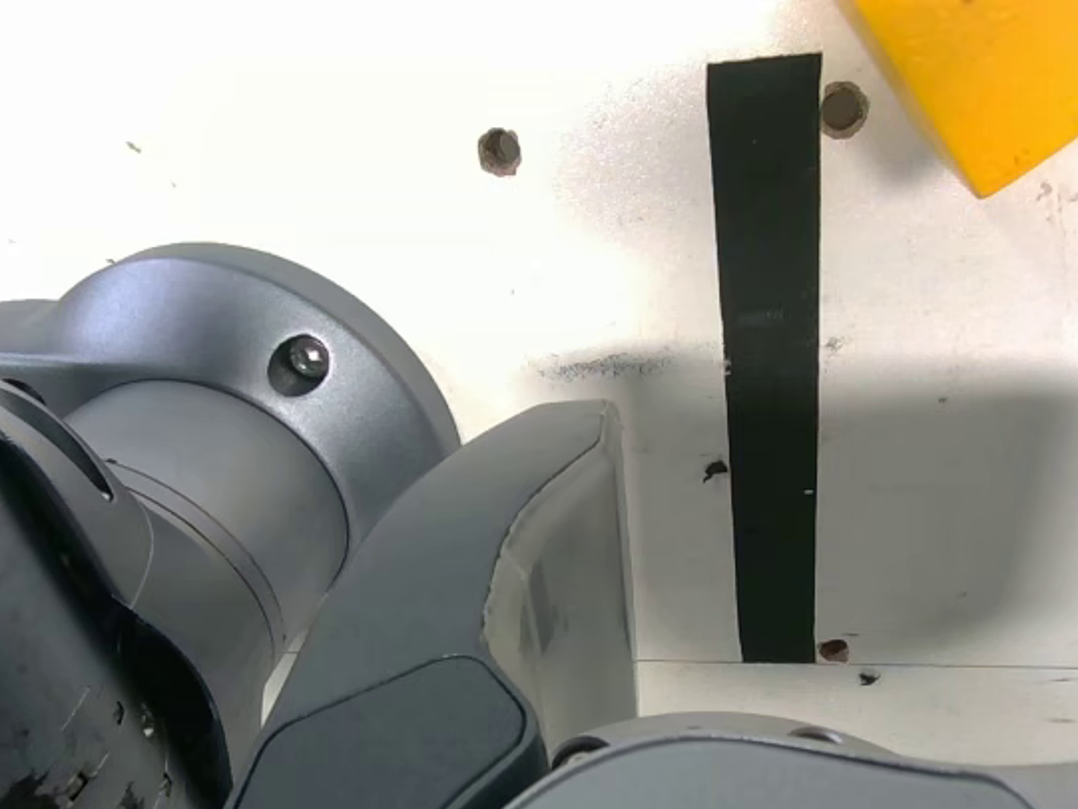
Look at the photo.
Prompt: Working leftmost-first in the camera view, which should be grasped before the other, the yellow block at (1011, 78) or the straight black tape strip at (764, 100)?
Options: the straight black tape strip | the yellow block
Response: the straight black tape strip

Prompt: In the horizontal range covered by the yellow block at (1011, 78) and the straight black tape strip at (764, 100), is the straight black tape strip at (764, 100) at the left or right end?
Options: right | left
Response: left

